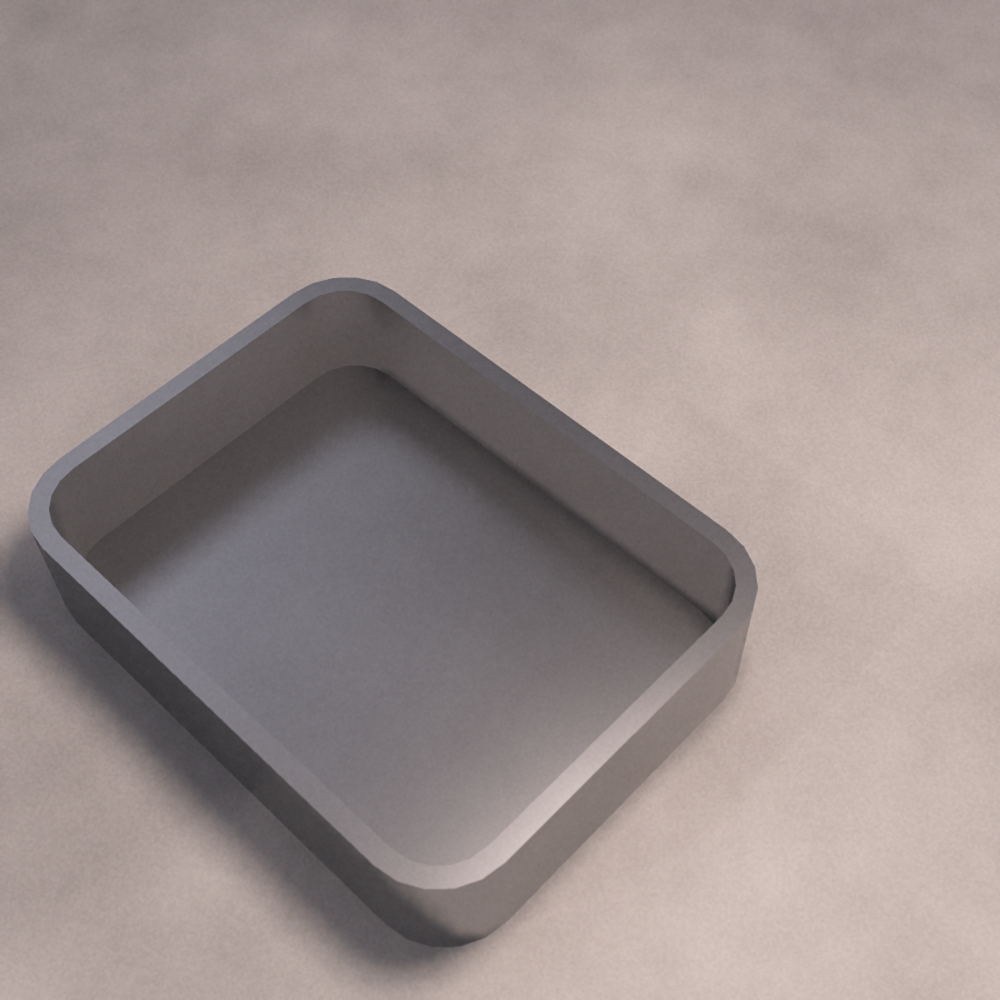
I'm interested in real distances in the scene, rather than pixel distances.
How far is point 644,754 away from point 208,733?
81mm

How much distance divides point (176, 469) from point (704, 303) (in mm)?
130

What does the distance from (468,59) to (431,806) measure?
0.222 metres

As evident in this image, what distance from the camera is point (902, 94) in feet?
1.309

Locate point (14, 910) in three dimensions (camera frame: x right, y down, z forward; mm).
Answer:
(-88, 74, 269)

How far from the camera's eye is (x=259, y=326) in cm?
31.5

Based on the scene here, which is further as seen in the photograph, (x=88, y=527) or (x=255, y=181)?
(x=255, y=181)

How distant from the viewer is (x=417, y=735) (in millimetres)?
285

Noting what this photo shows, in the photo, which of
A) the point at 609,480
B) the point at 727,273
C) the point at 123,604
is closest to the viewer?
the point at 123,604

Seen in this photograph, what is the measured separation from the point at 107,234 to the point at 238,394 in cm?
7.9

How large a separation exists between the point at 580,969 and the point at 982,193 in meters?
0.224

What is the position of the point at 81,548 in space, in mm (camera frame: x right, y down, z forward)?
(-86, 10, 308)

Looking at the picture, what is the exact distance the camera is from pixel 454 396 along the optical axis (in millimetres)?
322

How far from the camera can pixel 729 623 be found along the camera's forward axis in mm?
271

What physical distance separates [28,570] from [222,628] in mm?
46

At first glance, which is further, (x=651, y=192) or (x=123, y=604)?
(x=651, y=192)

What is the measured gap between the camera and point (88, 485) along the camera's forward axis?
11.81 inches

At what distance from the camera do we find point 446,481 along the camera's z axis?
32.1 centimetres

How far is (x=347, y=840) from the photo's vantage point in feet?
0.811

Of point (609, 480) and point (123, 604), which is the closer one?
point (123, 604)

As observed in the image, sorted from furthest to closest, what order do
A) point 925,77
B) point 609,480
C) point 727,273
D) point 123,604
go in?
point 925,77
point 727,273
point 609,480
point 123,604

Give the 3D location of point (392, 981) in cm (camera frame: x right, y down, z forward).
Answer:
(-1.9, 8.4, 26.1)

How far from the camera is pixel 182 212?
0.375m
